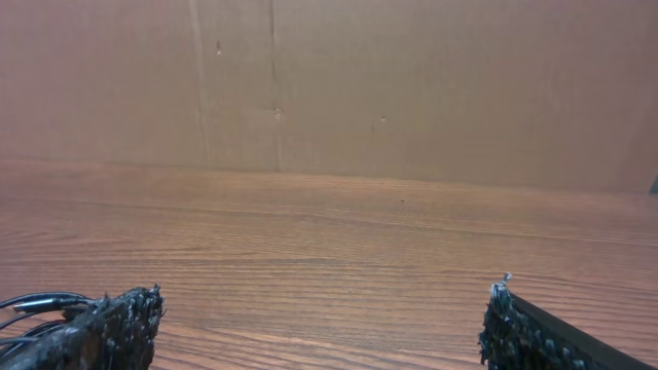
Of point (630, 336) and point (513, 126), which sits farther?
point (513, 126)

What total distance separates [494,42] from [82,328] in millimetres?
600

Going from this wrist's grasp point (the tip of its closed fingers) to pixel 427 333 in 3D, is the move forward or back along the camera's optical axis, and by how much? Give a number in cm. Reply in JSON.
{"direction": "forward", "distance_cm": 21.5}

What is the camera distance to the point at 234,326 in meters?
0.317

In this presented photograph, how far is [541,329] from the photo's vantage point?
73 millimetres

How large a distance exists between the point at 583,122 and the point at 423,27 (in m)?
0.308

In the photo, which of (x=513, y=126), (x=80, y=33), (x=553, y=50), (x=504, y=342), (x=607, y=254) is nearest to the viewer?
(x=504, y=342)

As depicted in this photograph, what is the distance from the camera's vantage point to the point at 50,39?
61.3 cm

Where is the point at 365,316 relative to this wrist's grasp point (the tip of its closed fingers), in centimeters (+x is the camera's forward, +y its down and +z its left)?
(23.4, 9.6, -3.9)

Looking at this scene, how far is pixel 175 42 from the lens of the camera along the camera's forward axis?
58.5 centimetres

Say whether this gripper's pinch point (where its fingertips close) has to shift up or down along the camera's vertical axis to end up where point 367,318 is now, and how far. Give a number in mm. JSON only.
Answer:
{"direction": "down", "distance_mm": 97}

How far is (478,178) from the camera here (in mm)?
606

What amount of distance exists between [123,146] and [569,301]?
776mm

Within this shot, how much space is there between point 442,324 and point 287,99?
43.9 centimetres

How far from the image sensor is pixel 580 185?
585mm

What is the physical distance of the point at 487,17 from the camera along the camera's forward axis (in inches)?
19.84

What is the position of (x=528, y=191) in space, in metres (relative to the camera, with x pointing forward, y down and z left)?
(0.575, 0.014, -0.352)

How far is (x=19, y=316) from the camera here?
0.327 metres

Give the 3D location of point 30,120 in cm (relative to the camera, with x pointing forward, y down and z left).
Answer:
(69.0, -13.1, 61.7)

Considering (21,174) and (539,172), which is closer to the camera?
(539,172)

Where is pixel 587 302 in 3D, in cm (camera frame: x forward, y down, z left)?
(34.3, 12.4, -27.2)

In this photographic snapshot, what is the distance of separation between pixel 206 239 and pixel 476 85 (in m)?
0.481

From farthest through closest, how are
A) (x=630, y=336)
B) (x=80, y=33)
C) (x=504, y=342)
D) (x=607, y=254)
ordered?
(x=80, y=33) > (x=607, y=254) > (x=630, y=336) > (x=504, y=342)

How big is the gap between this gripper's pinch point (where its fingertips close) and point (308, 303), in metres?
0.266

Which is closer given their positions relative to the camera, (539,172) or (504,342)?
(504,342)

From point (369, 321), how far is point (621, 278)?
0.300 metres

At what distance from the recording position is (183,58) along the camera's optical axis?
1.950 feet
